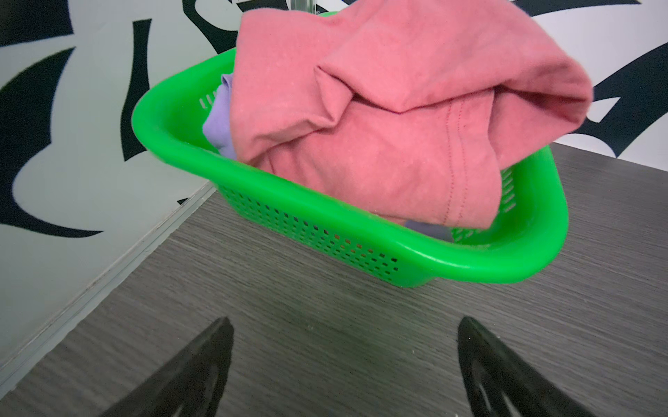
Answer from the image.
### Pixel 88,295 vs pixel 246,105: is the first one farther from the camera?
yes

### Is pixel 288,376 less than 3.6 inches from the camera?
no

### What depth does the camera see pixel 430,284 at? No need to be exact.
8 inches

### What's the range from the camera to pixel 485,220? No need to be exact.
5 inches

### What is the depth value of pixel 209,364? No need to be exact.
3 inches

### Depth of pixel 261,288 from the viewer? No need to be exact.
7 inches

